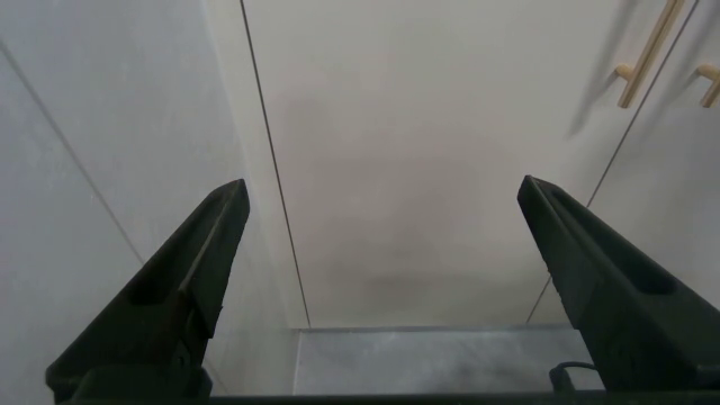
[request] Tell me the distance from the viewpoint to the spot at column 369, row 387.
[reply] 686 millimetres, roughly.
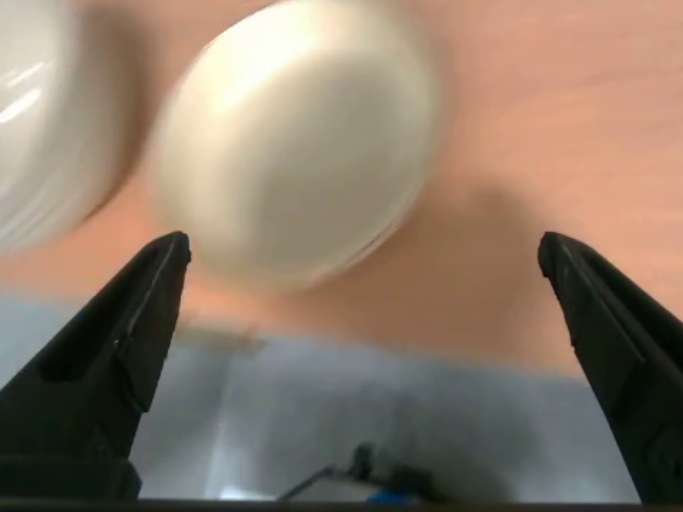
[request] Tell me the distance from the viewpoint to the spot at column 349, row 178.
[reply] 226 millimetres, roughly.
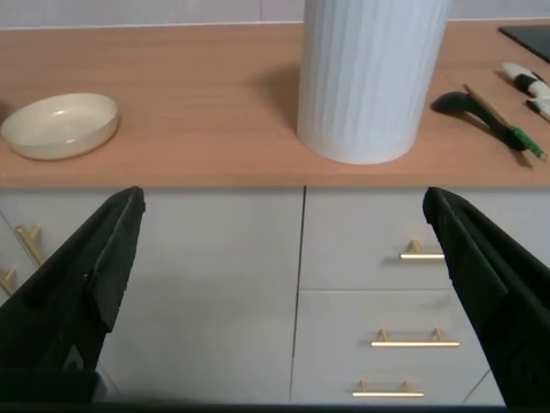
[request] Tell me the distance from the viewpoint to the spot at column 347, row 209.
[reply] 466 millimetres, roughly.
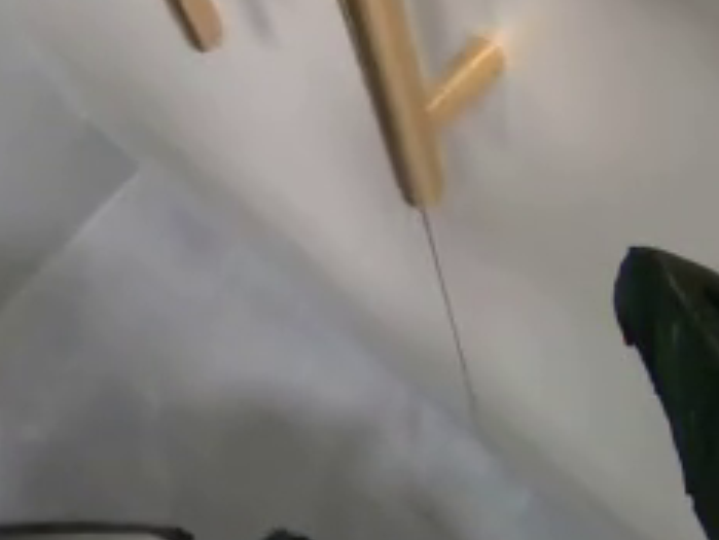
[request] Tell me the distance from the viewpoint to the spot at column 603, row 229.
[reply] 244 millimetres, roughly.
